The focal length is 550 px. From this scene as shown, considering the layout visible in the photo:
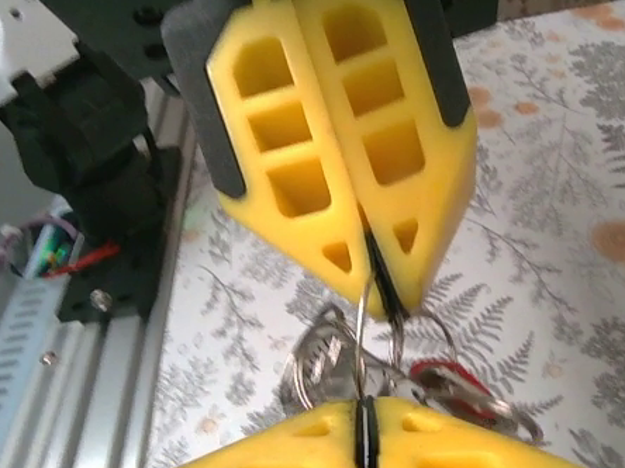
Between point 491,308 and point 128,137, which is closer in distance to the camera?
point 491,308

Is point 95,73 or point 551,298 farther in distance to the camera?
point 95,73

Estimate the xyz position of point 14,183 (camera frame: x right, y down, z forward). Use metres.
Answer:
(-0.295, -0.051, 0.568)

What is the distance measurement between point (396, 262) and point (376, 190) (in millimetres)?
14

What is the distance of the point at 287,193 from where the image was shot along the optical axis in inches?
4.40

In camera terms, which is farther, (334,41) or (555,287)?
(555,287)

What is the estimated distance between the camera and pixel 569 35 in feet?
1.84

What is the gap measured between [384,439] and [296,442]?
12 mm

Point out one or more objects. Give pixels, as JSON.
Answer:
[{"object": "keyring", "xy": [358, 335]}, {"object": "red-headed key", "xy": [439, 374]}]

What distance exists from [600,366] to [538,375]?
0.116 feet

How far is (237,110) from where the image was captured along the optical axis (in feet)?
0.34

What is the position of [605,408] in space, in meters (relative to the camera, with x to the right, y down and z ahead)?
(0.158, 0.094, 0.285)

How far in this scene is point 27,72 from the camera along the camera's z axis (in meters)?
0.35

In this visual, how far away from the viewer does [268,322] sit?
1.236ft

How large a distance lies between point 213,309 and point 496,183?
236mm

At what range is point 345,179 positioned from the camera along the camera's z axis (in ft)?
0.34

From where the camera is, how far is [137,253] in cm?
43.8

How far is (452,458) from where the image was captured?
0.07 metres
